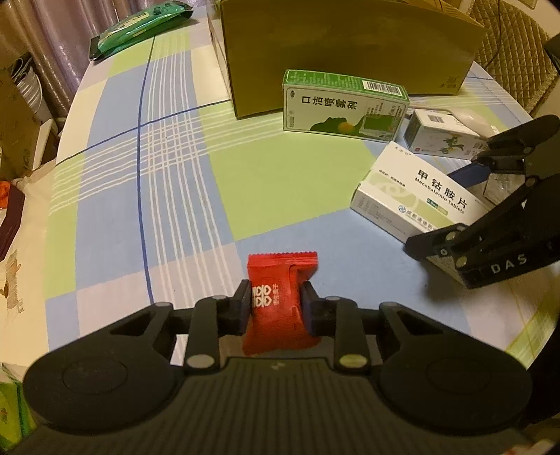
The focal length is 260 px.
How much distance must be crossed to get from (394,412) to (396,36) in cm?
29.9

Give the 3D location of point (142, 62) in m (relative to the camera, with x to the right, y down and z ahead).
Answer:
(-0.219, -0.260, 0.319)

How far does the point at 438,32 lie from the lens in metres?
0.20

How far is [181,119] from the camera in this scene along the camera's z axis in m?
0.25

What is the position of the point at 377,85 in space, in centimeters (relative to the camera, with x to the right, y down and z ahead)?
(8.8, -12.4, 19.7)

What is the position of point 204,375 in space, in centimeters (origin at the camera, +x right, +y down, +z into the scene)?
(-1.9, 3.9, 5.7)

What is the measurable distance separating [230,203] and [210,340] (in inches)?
5.59

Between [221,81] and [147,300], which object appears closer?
[147,300]

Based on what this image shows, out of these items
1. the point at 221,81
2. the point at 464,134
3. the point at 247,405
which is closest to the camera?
the point at 247,405

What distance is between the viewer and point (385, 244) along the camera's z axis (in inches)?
7.36

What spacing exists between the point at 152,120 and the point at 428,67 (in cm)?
34.0

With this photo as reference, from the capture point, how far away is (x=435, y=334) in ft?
0.21

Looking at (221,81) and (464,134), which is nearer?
(464,134)

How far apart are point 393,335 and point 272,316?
0.219 ft

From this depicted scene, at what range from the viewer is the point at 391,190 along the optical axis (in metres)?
0.17

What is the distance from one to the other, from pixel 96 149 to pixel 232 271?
215 millimetres

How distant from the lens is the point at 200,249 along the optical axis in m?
0.18

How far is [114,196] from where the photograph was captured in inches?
8.04

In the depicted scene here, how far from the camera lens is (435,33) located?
0.646ft

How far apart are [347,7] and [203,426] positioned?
26.7 cm

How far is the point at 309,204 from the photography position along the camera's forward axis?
20.1 centimetres

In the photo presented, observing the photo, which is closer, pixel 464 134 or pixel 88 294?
pixel 88 294

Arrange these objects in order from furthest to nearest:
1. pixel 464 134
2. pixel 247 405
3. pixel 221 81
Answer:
1. pixel 221 81
2. pixel 464 134
3. pixel 247 405
